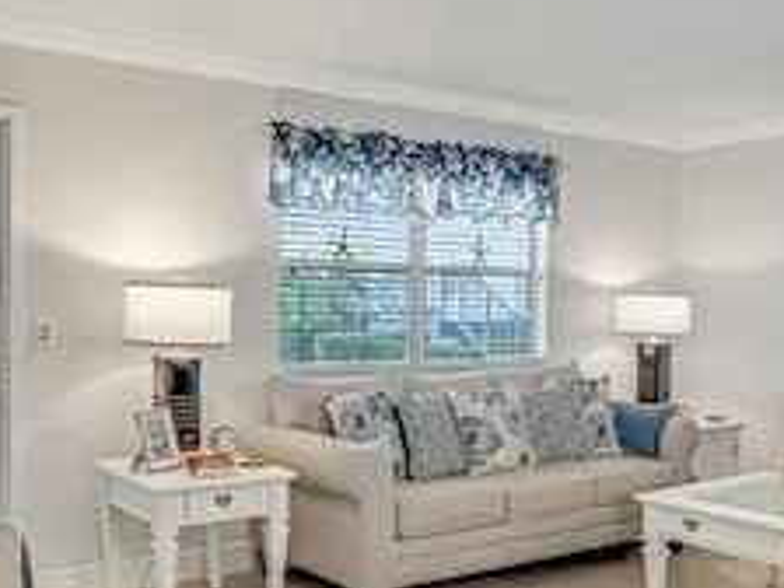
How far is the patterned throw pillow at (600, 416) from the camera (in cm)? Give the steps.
Opposite edges: (591, 376), (607, 456)
Actual size ≈ 39.9 cm
Size in pixels = √((607 − 591)² + (456 − 376)²) = 82 px
Focal length ≈ 1030 px
Depth = focal length × actual size / size in pixels = 1030 × 39.9 / 82 = 501.2 cm
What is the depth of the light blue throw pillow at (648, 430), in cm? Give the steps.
Opposite edges: (610, 411), (680, 411)
Actual size ≈ 34.6 cm
Size in pixels = 680 − 610 = 70 px
Depth = focal length × actual size / size in pixels = 1030 × 34.6 / 70 = 509.1 cm
